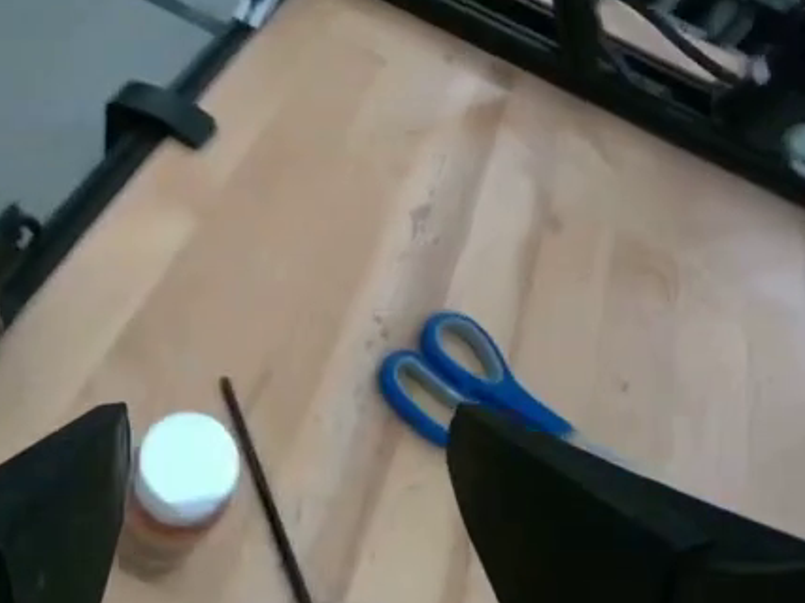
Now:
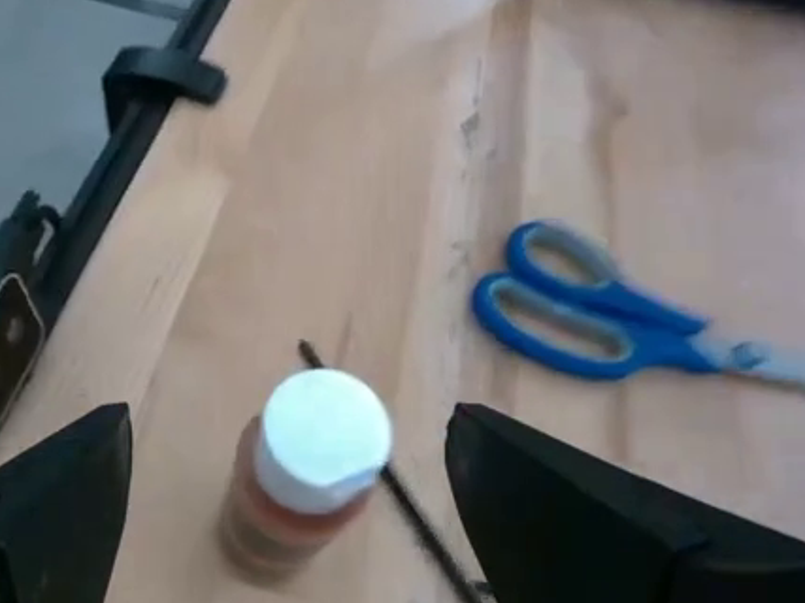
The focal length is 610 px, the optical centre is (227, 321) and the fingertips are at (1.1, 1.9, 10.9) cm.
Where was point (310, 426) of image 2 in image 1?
[175, 457]
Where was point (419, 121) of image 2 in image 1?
[377, 200]
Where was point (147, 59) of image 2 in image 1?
[149, 96]
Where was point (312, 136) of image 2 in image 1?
[277, 196]
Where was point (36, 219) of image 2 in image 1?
[15, 228]
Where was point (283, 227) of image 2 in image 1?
[232, 272]
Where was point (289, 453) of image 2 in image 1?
[153, 474]
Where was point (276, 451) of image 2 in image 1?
[144, 471]
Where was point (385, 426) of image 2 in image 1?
[235, 467]
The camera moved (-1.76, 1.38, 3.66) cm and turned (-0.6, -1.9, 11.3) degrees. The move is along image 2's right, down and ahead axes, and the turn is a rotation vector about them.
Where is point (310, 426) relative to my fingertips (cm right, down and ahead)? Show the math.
Match in image 1: (175, 457)
Lens distortion: small
Corrected for the turn = (175, 457) rotated by (0.6, 1.9, -11.3) degrees = (222, 456)
Shift in x = 222 − 310 = -88 px
Pixels from centre = 222 − 227 = -5 px
Depth = (focal length × move right − pixels from centre × move ahead) ÷ shift = (610 × (-1.76) − (-5) × 3.66) ÷ (-88) = (-1073.6 − (-18.3)) ÷ (-88) = -1055.3 ÷ (-88) = 12.0 cm
Right of the camera = (x − centre x) × depth ÷ focal length = (310 − 227) × 12.0 ÷ 610 = 1.6 cm
Down from the camera = (y − centre y) × depth ÷ focal length = (426 − 321) × 12.0 ÷ 610 = 2.1 cm
From the fingertips = (right, down, depth) − fingertips = (1.6, 2.1, 12.0) − (1.1, 1.9, 10.9) = (0.5, 0.2, 1.1) cm
Between the fingers? maybe
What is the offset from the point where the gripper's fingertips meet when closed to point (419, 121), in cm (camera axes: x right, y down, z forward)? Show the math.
Match in image 1: (377, 200)
Lens distortion: small
Corrected for the turn = (377, 200) rotated by (0.6, 1.9, -11.3) degrees = (371, 163)
Shift in x = 371 − 419 = -48 px
Pixels from centre = 371 − 227 = 144 px
Depth = (focal length × move right − pixels from centre × move ahead) ÷ shift = (610 × (-1.76) − 144 × 3.66) ÷ (-48) = (-1073.6 − 527.04) ÷ (-48) = -1600.64 ÷ (-48) = 33.3 cm
Right of the camera = (x − centre x) × depth ÷ focal length = (419 − 227) × 33.3 ÷ 610 = 10.5 cm
Down from the camera = (y − centre y) × depth ÷ focal length = (121 − 321) × 33.3 ÷ 610 = -10.9 cm
From the fingertips = (right, down, depth) − fingertips = (10.5, -10.9, 33.3) − (1.1, 1.9, 10.9) = (9.4, -12.8, 22.4) cm
Between the fingers? no
